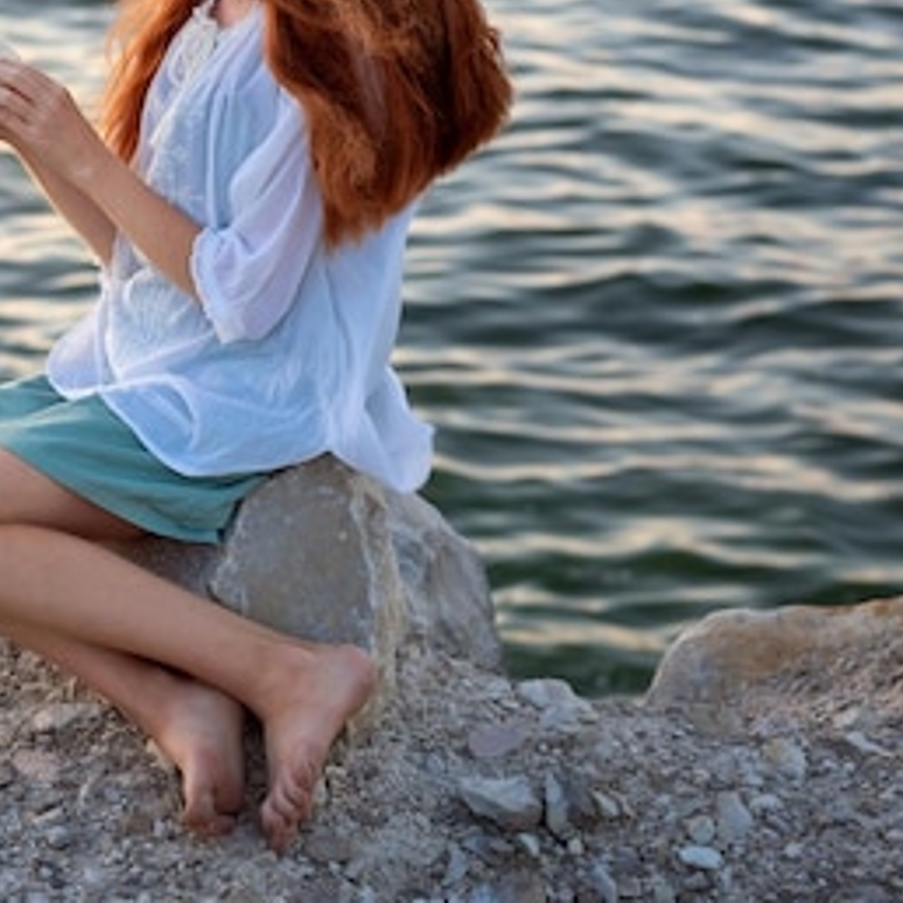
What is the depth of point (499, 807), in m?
3.80
